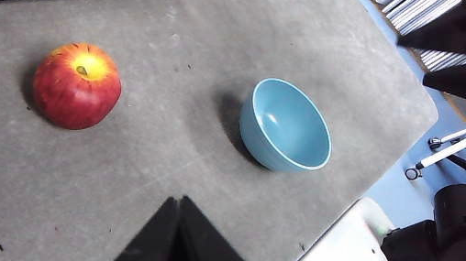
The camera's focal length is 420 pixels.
the apple at 77,84 sideways correction: Left: 8.5 centimetres
the blue bowl at 283,129 sideways correction: Right: 13.5 centimetres
the apple at 77,84 forward distance from tips along the approach axis: 22.1 centimetres
